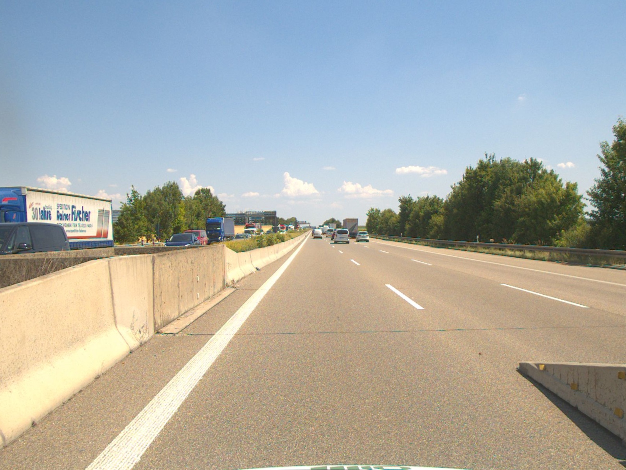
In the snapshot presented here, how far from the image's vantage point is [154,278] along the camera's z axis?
9332mm

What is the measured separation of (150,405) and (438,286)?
13627 mm

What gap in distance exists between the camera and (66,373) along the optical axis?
19.6 feet

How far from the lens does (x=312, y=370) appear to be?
23.4 feet

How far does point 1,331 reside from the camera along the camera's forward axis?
4865 mm

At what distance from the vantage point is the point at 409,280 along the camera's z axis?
20.9 metres

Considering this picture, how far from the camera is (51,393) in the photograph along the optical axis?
5.48 m

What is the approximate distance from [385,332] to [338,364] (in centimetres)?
269

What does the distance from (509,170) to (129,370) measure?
188 feet

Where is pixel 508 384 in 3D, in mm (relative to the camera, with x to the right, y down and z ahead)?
(2020, 1477, 6503)

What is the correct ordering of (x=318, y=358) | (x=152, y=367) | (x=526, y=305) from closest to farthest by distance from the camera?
(x=152, y=367), (x=318, y=358), (x=526, y=305)

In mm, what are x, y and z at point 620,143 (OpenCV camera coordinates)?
(16224, -4597, 32916)

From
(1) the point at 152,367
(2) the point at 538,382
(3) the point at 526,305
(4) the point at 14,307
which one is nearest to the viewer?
(4) the point at 14,307

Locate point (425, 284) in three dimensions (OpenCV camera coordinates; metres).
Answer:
(3.44, 1.44, 19.17)

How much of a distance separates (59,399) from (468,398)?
3.74 m

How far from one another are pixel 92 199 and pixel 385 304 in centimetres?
3146

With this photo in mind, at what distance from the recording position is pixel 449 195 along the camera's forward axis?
78.9 meters

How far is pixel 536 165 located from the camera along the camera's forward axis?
54.4 m

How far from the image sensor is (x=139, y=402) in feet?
19.1

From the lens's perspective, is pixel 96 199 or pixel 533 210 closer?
pixel 96 199

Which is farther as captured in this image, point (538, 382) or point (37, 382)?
point (538, 382)

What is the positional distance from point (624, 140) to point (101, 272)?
33656 millimetres

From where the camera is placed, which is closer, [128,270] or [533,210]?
[128,270]
